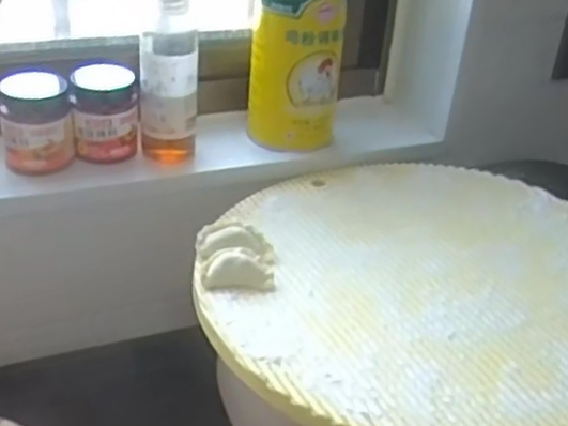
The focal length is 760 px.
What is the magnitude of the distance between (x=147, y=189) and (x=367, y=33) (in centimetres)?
34.0

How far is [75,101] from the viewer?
2.490 ft

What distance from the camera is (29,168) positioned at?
0.74m

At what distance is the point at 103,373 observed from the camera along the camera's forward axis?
79.0cm

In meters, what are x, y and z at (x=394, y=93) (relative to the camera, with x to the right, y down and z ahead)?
(0.140, -0.151, 0.966)

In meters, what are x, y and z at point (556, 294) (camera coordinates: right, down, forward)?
(0.236, 0.071, 0.662)

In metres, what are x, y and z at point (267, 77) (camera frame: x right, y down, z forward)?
(-0.017, -0.144, 0.805)

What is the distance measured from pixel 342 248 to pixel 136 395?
27.0cm

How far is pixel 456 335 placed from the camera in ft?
2.01

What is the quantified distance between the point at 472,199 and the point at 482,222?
0.04 m

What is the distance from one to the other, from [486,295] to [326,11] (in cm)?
32.2

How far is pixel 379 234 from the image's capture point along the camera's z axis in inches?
28.73

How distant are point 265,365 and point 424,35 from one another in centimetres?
50.0

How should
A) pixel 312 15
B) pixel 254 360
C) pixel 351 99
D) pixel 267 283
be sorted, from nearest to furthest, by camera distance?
pixel 254 360 → pixel 267 283 → pixel 312 15 → pixel 351 99

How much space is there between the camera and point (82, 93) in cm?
76.0

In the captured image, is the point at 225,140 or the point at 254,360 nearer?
the point at 254,360

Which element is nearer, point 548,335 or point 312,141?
point 548,335

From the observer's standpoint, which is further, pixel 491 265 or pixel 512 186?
pixel 512 186

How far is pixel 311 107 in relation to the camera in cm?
81.2

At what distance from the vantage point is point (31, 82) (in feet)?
2.42

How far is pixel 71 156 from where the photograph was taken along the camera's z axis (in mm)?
767

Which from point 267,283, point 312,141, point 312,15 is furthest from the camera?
point 312,141

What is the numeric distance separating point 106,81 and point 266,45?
0.17 meters
